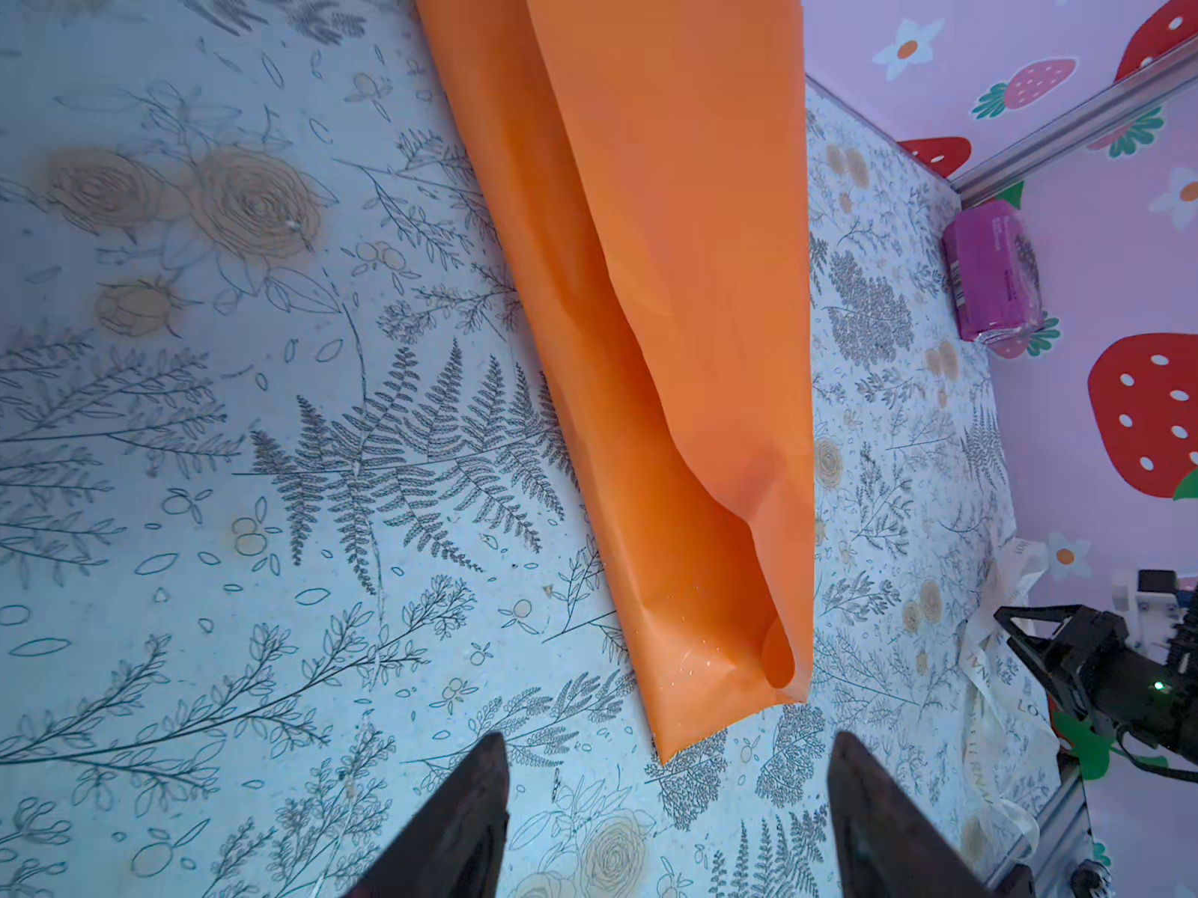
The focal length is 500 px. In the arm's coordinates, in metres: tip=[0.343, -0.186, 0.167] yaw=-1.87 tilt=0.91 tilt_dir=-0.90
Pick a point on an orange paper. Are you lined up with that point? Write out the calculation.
Orange paper: at (630, 114)
Where the gripper would land, going straight down: (450, 675)
Error right in the image ≈ 0.040 m
Error up in the image ≈ 0.240 m
Image right, in the arm's axes = (cos(yaw), sin(yaw)) = (cos(-1.87), sin(-1.87)) = (-0.295, -0.956)
Image up, in the arm's axes = (-sin(yaw), cos(yaw)) = (0.956, -0.295)
Move = error right × image right + error up × image up = 0.040 × (-0.295, -0.956) + 0.240 × (0.956, -0.295) = (0.218, -0.109) m
Goal = tip + move = (0.343, -0.186) + (0.218, -0.109) = (0.561, -0.295) m
Distance to move = √(0.218² + (-0.109)²) = 0.244 m
Lined up (within 0.02 m)? 0.244 ≥ 0.02, so no
